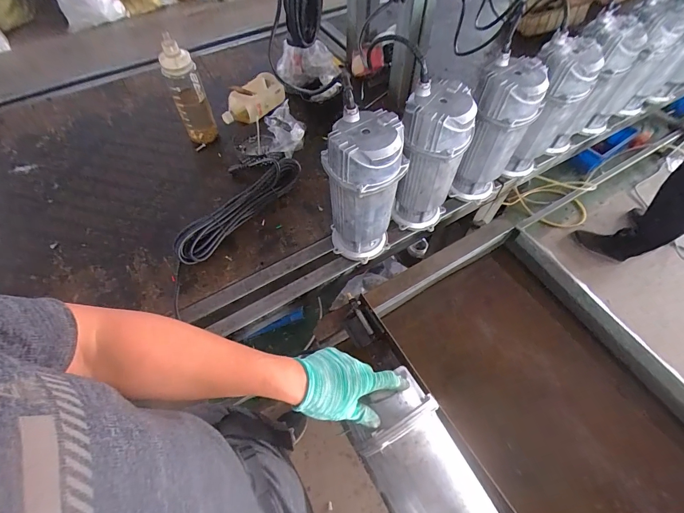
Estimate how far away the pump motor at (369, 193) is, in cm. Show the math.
Edges: (364, 111), (364, 260)
Real size ≈ 29.2 cm
Size in the image = 260 - 111 = 149 px
Focal length ≈ 330 px
Distance = focal length · real size / size in the image = 330 · 29.2 / 149 = 64.7 cm
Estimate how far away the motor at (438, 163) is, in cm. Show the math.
Edges: (442, 80), (426, 228)
Real size ≈ 30.8 cm
Size in the image = √((442 - 426)² + (228 - 80)²) = 149 px
Distance = focal length · real size / size in the image = 330 · 30.8 / 149 = 68.2 cm
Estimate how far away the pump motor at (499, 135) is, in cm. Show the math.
Edges: (522, 56), (482, 199)
Real size ≈ 32.7 cm
Size in the image = √((522 - 482)² + (199 - 56)²) = 148 px
Distance = focal length · real size / size in the image = 330 · 32.7 / 148 = 72.9 cm
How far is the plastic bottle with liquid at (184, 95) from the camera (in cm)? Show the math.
Edges: (163, 32), (208, 143)
Real size ≈ 31.3 cm
Size in the image = √((208 - 163)² + (143 - 32)²) = 120 px
Distance = focal length · real size / size in the image = 330 · 31.3 / 120 = 86.1 cm
